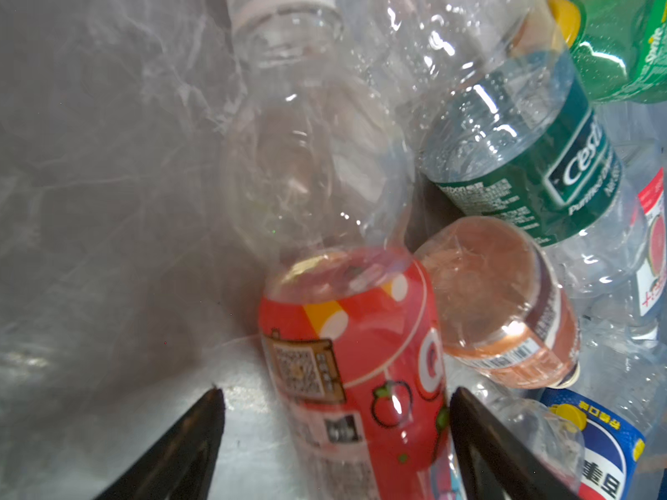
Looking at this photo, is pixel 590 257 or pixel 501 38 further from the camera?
pixel 590 257

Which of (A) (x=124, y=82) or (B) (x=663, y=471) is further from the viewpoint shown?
(B) (x=663, y=471)

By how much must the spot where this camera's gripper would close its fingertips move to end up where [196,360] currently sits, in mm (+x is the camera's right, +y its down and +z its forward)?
(-53, -10, 15)

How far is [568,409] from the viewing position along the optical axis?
0.20m

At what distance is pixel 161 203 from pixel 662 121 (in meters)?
0.49

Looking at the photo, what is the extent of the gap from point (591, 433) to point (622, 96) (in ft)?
0.69

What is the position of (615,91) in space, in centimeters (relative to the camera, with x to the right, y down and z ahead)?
(17.7, -9.3, 17.2)

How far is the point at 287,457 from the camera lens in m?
0.13

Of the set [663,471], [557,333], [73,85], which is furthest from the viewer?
[663,471]

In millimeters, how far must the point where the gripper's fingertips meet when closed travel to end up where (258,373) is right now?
42

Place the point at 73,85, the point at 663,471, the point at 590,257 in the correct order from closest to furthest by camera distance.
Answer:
the point at 73,85, the point at 590,257, the point at 663,471

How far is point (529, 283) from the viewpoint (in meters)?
0.10

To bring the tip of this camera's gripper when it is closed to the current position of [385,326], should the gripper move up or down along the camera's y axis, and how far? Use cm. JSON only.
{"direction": "up", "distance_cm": 3.1}

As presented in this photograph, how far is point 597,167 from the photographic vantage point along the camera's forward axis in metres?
0.11

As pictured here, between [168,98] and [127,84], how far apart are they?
0.01 metres

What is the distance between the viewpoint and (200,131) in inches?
4.00

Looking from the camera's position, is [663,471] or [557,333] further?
[663,471]

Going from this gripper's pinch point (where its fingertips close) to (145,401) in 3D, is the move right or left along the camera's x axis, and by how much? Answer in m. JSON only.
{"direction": "left", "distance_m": 0.068}

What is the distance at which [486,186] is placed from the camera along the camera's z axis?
11.2 cm

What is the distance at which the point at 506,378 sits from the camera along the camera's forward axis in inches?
4.98

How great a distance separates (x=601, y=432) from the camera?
18.5 cm

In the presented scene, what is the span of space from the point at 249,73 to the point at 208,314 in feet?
0.29

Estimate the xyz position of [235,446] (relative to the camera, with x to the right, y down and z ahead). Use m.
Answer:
(-0.041, 0.077, 0.120)

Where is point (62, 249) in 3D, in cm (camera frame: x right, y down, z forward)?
(-8.4, 0.0, 8.8)

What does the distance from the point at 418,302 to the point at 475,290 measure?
1.75 inches

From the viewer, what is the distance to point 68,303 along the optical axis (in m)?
0.09

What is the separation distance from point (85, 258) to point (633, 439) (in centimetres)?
31.1
